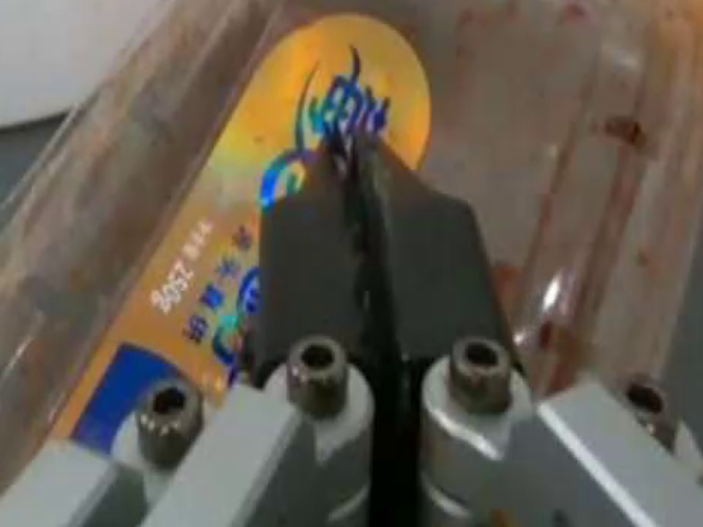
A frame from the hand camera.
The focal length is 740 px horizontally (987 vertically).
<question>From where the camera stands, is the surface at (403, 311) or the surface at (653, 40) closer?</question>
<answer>surface at (403, 311)</answer>
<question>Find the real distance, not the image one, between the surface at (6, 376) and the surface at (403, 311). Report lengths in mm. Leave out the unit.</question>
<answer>96</answer>
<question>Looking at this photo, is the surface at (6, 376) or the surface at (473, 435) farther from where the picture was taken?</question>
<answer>surface at (6, 376)</answer>
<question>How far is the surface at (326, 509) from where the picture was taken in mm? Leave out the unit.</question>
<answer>89</answer>
